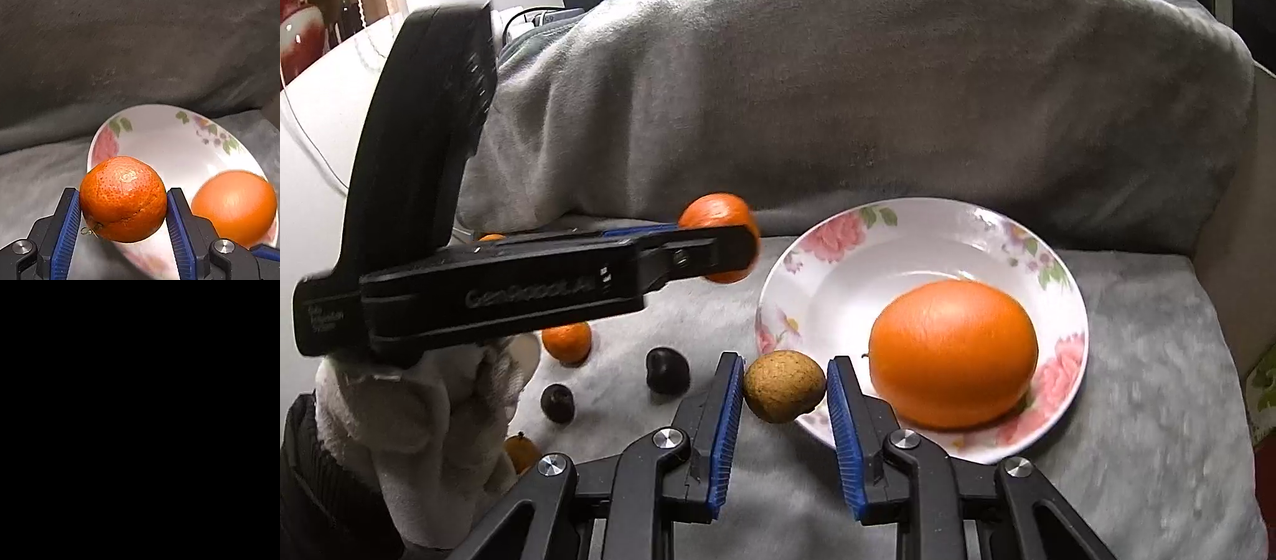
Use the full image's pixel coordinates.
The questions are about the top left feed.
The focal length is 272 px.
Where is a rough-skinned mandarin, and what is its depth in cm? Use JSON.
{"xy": [123, 205], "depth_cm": 10.3}
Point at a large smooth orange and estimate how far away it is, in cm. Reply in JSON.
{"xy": [235, 207], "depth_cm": 16.8}
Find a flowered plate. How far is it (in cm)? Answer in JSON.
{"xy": [151, 128], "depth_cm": 25.4}
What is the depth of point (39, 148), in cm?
22.2
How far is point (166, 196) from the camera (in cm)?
11.5
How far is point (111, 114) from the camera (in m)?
0.255
